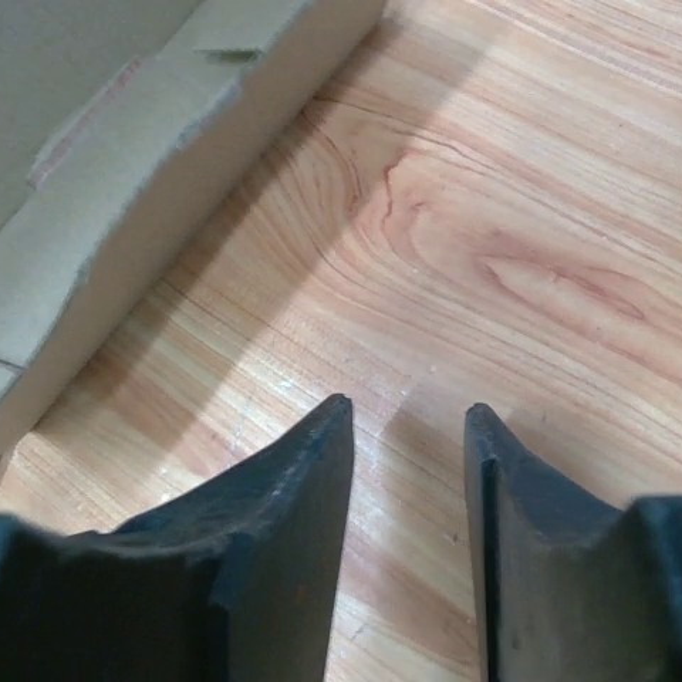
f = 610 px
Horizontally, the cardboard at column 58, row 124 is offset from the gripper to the left.
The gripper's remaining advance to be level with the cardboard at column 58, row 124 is 0.102 m.
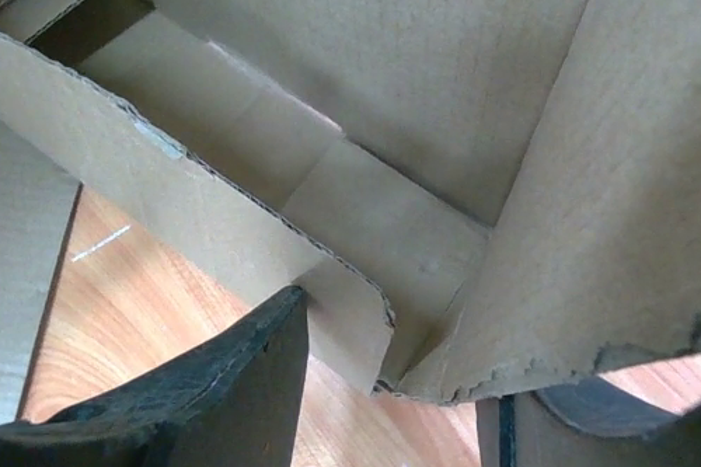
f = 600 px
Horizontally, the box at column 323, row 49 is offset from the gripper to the left.
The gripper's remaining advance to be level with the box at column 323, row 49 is 0.068 m.
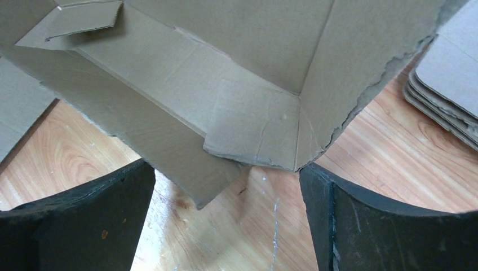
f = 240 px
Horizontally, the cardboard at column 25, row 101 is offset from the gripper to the left.
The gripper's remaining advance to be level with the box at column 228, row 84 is 0.060 m.
